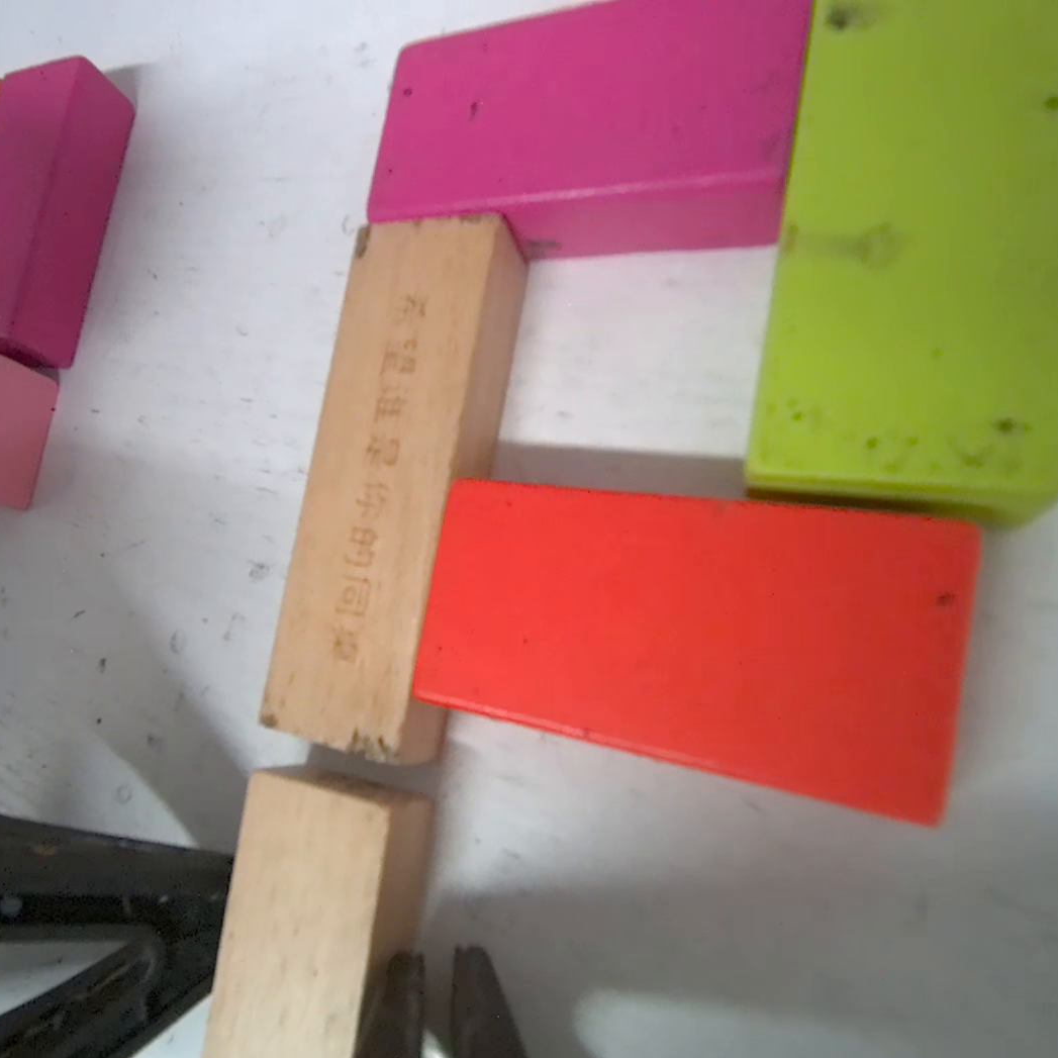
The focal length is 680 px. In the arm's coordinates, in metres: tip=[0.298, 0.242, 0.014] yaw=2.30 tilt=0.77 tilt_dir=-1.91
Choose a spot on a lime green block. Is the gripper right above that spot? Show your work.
Lime green block: pixel (932, 264)
Where the gripper would land: (456, 976)
Error right in the picture ≈ 0.064 m
Error up in the picture ≈ 0.081 m
Picture right, in the arm's axes = (cos(yaw), sin(yaw)) = (cos(2.30), sin(2.30)) = (-0.666, 0.746)
Picture up, in the arm's axes = (-sin(yaw), cos(yaw)) = (-0.746, -0.666)
Move = error right · picture right + error up · picture up = 0.064 · (-0.666, 0.746) + 0.081 · (-0.746, -0.666) = (-0.103, -0.006) m
Goal = tip + move = (0.298, 0.242) + (-0.103, -0.006) = (0.195, 0.236) m
Distance to move = √((-0.103)² + (-0.006)²) = 0.103 m
Lined up (within 0.02 m)? 0.103 ≥ 0.02, so no
